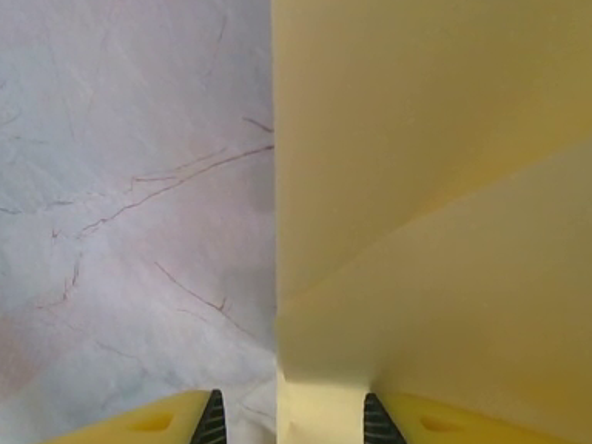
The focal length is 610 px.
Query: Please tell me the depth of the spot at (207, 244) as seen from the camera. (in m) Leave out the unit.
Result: 0.101
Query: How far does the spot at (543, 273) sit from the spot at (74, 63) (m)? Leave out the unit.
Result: 0.080
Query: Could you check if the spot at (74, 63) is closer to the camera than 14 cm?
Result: Yes.
